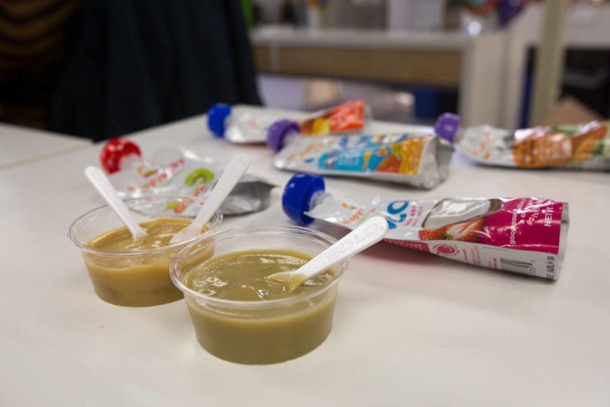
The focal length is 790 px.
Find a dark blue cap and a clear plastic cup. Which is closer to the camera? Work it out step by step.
Dark blue cap: pixel (300, 196), depth: about 42.9 cm
Clear plastic cup: pixel (258, 317), depth: about 31.8 cm
Depths: 31.8 < 42.9
Closer to the camera: clear plastic cup
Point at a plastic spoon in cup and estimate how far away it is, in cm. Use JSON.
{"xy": [333, 253], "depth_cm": 34.0}
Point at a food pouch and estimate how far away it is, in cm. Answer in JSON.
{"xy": [450, 225], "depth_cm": 38.7}
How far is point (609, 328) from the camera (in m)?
0.341
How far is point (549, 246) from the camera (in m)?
0.362
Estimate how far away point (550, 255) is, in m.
0.363
